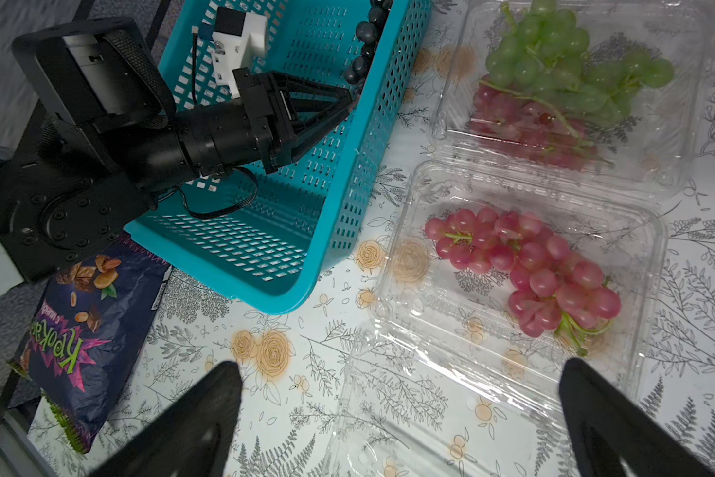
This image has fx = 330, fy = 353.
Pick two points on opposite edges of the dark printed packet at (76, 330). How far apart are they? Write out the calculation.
Actual span: about 14.0 cm
Opposite edges: (37, 313), (136, 358)
Apparent span = sqrt((136 - 37)^2 + (358 - 313)^2) = 109 px
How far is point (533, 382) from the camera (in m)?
0.254
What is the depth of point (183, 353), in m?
0.384
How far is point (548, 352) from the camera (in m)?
0.255
